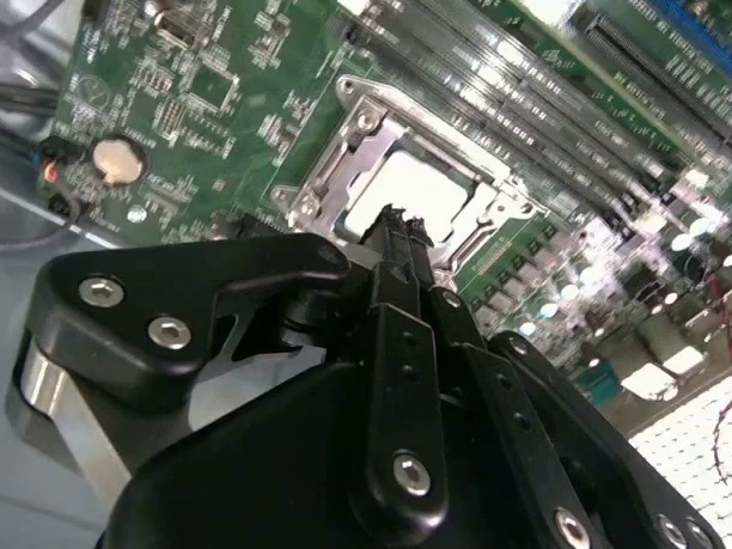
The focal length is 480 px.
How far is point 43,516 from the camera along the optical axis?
0.280 metres

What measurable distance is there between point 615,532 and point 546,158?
0.493 ft

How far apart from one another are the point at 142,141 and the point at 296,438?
174 mm

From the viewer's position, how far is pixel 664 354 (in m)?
0.227

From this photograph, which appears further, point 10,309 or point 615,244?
point 615,244

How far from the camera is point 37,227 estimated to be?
20.4 centimetres

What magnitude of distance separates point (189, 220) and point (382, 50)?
11.5 cm

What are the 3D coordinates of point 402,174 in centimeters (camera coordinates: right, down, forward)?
(1.5, -4.1, 19.5)

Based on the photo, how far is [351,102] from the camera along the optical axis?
0.185 m

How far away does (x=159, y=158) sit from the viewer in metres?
0.202

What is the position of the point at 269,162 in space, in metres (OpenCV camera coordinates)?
(-0.041, -0.048, 0.202)

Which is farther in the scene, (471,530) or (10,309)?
(10,309)

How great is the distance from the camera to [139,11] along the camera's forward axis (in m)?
0.170

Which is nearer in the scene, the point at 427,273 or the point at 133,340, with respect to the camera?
the point at 133,340

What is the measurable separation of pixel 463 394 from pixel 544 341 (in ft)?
0.590

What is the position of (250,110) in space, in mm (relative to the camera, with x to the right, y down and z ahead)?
(-47, -66, 190)

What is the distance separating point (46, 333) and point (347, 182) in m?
0.145

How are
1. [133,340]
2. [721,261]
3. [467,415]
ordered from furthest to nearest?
[721,261], [467,415], [133,340]

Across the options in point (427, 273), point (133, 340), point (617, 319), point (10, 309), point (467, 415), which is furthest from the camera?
point (617, 319)

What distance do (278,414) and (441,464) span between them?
0.025 m

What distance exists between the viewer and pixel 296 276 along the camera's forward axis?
0.100 meters

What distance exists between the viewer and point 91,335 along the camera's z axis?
0.214ft

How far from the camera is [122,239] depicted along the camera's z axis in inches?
8.94
